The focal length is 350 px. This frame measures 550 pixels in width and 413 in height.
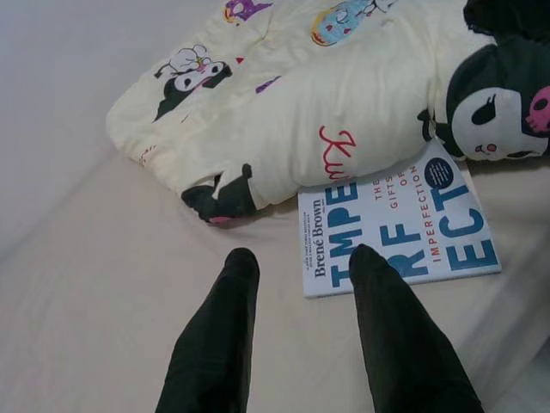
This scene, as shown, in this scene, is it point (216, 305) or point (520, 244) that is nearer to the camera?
point (216, 305)

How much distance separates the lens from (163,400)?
0.063 metres

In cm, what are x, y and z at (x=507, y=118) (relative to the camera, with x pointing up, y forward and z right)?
(7.9, 31.8, 20.9)

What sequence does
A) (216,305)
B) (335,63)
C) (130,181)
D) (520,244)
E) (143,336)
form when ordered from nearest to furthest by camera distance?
(216,305)
(520,244)
(335,63)
(143,336)
(130,181)

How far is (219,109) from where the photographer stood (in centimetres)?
62.3

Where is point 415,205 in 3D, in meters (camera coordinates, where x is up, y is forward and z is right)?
(0.000, 0.391, 0.153)

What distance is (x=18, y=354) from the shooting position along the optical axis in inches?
23.58

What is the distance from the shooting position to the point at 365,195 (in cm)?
42.6

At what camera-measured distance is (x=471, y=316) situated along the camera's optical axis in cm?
32.1

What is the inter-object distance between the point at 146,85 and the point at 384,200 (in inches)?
24.69

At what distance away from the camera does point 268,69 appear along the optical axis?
25.50 inches

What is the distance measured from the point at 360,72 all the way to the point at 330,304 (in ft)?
0.824

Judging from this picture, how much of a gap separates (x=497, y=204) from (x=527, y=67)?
0.129 metres

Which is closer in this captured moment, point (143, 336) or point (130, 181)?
point (143, 336)

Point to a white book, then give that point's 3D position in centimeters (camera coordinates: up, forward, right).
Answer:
[398,225], at (-2.3, 39.0, 13.4)

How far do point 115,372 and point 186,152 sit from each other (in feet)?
1.113

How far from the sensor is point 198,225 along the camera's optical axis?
1.827 ft

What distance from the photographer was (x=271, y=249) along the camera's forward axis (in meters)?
0.462
